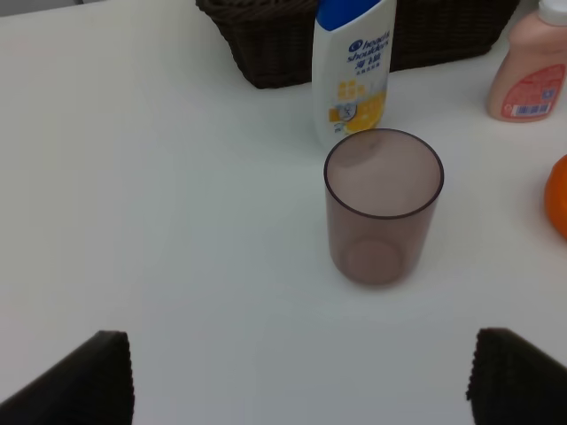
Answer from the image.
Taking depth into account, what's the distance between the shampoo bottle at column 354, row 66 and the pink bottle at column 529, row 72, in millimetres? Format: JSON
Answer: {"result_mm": 162}
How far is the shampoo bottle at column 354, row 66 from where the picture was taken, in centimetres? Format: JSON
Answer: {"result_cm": 36.7}
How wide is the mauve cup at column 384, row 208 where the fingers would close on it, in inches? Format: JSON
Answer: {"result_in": 2.5}
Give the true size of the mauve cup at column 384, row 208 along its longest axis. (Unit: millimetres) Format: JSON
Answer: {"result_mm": 109}
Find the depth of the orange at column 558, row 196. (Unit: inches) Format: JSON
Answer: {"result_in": 15.2}
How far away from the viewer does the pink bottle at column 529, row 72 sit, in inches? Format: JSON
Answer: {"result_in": 17.0}
